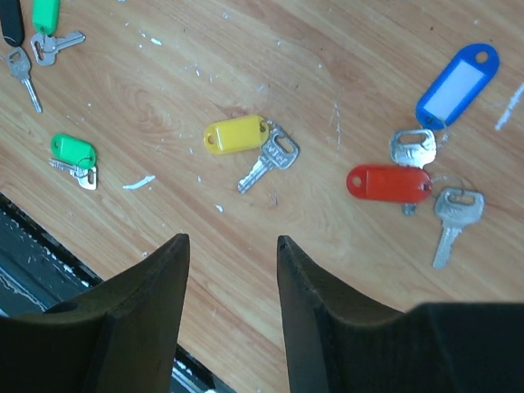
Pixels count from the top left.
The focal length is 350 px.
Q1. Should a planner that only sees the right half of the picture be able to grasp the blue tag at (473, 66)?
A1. Yes

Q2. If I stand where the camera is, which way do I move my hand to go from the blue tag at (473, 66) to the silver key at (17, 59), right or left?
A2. Left

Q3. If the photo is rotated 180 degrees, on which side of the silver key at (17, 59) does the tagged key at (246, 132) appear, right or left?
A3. Left

